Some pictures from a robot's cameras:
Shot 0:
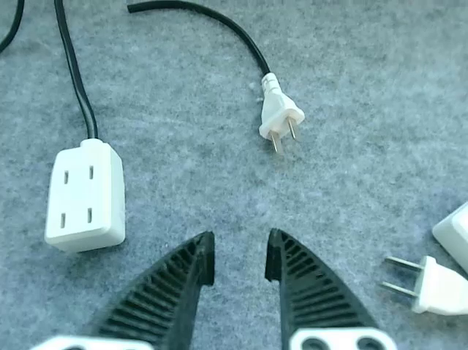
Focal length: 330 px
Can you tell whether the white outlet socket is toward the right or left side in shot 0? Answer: Left
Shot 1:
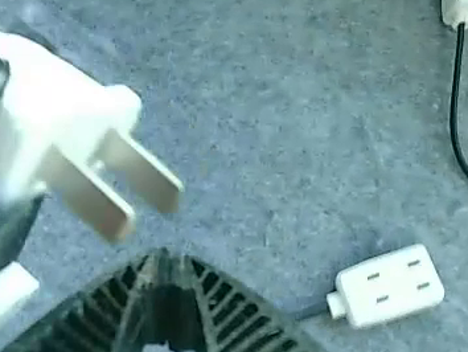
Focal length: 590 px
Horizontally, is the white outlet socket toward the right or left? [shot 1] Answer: Right
